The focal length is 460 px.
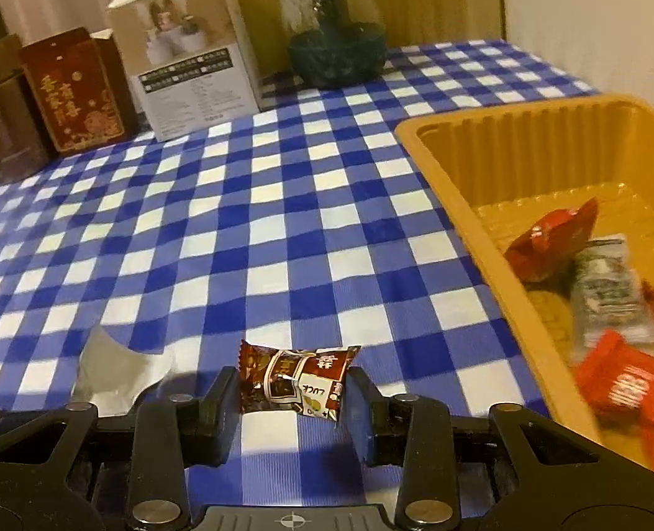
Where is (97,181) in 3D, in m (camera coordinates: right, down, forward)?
(-0.258, -0.096, 0.475)

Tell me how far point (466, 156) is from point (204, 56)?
325 mm

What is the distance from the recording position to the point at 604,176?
31.5 centimetres

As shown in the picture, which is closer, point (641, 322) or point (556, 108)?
point (641, 322)

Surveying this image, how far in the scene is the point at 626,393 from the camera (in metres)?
0.15

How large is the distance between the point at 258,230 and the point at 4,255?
0.28 meters

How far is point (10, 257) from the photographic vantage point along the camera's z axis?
1.257ft

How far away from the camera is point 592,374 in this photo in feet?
0.58

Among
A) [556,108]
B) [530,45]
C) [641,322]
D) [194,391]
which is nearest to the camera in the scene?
[641,322]

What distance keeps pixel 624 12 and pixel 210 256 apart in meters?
0.48

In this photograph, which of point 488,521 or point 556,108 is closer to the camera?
point 488,521

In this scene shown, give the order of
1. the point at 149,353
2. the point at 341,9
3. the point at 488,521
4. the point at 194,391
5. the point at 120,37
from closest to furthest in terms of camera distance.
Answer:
the point at 488,521 → the point at 194,391 → the point at 149,353 → the point at 120,37 → the point at 341,9

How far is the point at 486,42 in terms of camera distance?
624 millimetres

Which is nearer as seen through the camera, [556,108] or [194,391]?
[194,391]

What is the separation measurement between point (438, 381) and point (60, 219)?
40.0 cm

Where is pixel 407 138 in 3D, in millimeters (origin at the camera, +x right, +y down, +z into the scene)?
(51, -79, 280)

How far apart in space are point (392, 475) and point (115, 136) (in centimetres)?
53.5

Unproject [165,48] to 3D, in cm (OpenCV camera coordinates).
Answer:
(-17.6, -24.3, 45.4)

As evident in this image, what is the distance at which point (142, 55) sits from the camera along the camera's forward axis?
0.46m

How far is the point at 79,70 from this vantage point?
1.568 feet

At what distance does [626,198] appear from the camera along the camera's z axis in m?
0.30

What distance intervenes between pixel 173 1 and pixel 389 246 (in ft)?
1.17

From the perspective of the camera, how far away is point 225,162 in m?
0.44
